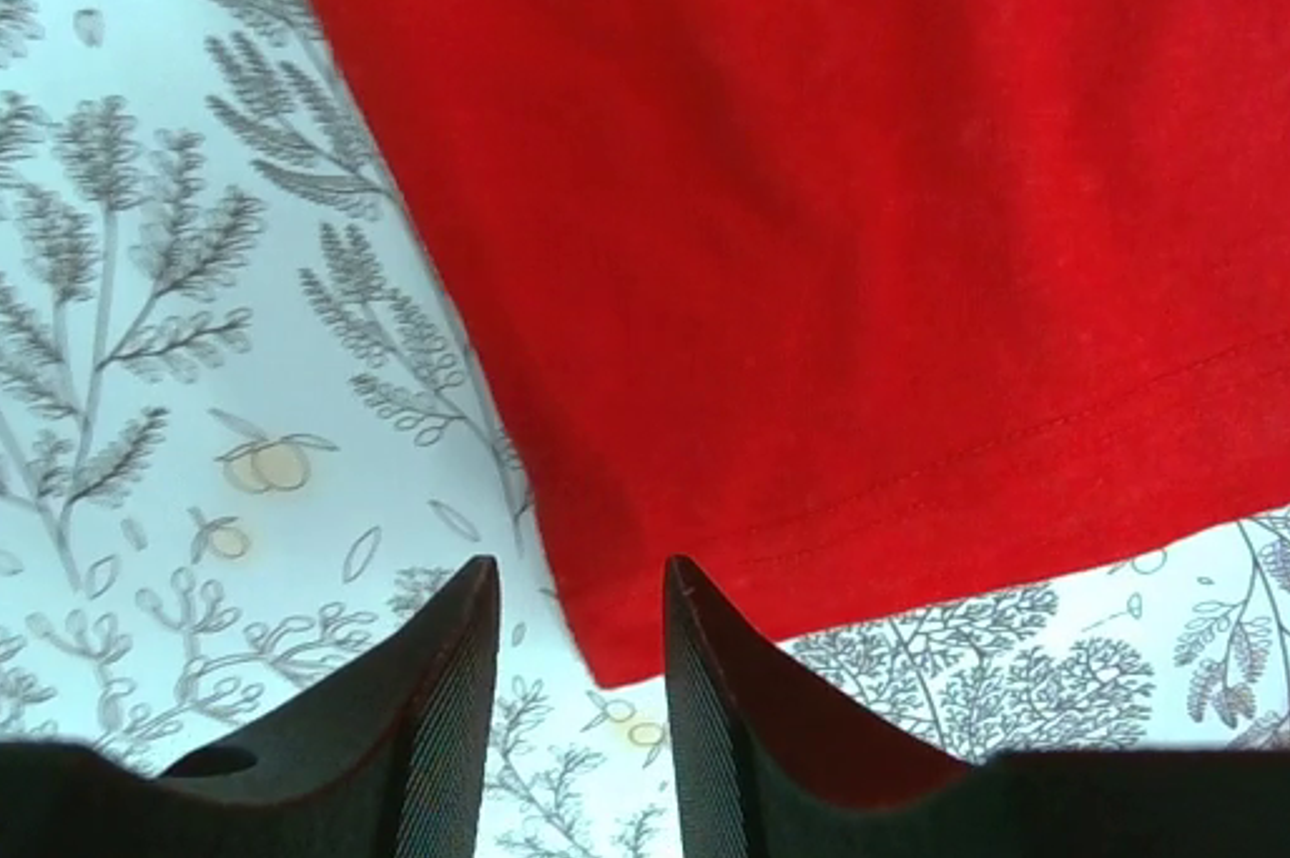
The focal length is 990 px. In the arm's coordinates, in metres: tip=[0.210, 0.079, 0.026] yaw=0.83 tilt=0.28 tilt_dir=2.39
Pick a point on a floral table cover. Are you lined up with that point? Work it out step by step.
Floral table cover: at (146, 437)
Where the gripper would land: (577, 502)
Gap right in the image ≈ -0.069 m
Gap up in the image ≈ 0.013 m
Image right, in the arm's axes = (cos(yaw), sin(yaw)) = (cos(0.83), sin(0.83)) = (0.675, 0.738)
Image up, in the arm's axes = (-sin(yaw), cos(yaw)) = (-0.738, 0.675)
Move = gap right × image right + gap up × image up = -0.069 × (0.675, 0.738) + 0.013 × (-0.738, 0.675) = (-0.056, -0.042) m
Target = tip + move = (0.210, 0.079) + (-0.056, -0.042) = (0.154, 0.037) m
Distance to move = √((-0.056)² + (-0.042)²) = 0.070 m
Lined up (within 0.02 m)? 0.070 ≥ 0.02, so no
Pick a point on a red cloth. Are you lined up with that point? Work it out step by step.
Red cloth: at (894, 194)
Where the gripper would land: (577, 502)
Gap right in the image ≈ 0.043 m
Gap up in the image ≈ 0.054 m
Image right, in the arm's axes = (cos(yaw), sin(yaw)) = (cos(0.83), sin(0.83)) = (0.675, 0.738)
Image up, in the arm's axes = (-sin(yaw), cos(yaw)) = (-0.738, 0.675)
Move = gap right × image right + gap up × image up = 0.043 × (0.675, 0.738) + 0.054 × (-0.738, 0.675) = (-0.011, 0.068) m
Target = tip + move = (0.210, 0.079) + (-0.011, 0.068) = (0.199, 0.147) m
Distance to move = √((-0.011)² + 0.068²) = 0.069 m
Lined up (within 0.02 m)? 0.069 ≥ 0.02, so no
